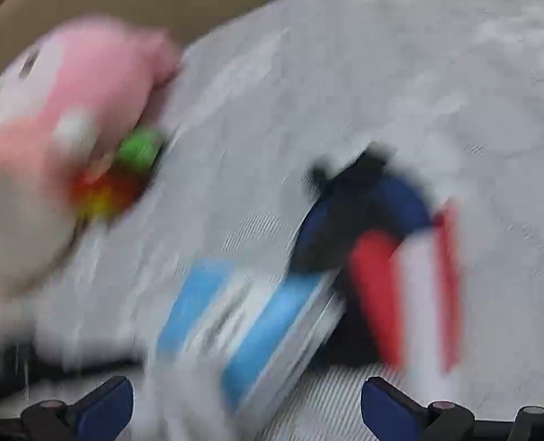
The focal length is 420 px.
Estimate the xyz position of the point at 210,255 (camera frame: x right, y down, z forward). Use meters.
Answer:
(-0.040, 0.022, 0.270)

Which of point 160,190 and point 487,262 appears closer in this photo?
point 487,262

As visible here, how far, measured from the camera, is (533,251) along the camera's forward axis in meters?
0.190

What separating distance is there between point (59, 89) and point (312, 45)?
0.891 feet

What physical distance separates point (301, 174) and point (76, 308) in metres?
0.193

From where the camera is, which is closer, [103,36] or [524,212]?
[524,212]

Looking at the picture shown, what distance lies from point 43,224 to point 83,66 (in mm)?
184

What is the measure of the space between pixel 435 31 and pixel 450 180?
21.7 cm

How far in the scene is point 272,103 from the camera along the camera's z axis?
0.368 metres

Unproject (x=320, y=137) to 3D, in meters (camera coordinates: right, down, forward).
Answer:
(0.037, -0.063, 0.309)

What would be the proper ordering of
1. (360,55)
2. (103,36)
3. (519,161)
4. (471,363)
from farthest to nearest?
1. (103,36)
2. (360,55)
3. (519,161)
4. (471,363)

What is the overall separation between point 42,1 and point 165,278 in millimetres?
724

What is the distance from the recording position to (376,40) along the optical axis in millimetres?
385

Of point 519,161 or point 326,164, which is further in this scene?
point 326,164

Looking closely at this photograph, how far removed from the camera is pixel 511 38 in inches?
12.55

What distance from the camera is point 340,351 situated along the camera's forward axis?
190 mm

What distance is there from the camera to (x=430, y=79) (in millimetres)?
312

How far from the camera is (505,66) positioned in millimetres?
294

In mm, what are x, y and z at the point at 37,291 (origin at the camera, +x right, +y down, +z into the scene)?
(-211, 58, 330)

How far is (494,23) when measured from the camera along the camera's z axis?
1.132ft

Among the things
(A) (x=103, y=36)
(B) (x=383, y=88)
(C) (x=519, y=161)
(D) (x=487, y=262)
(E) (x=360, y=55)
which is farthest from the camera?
(A) (x=103, y=36)

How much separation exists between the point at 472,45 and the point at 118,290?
0.365 m

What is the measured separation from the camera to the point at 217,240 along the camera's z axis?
27.7cm
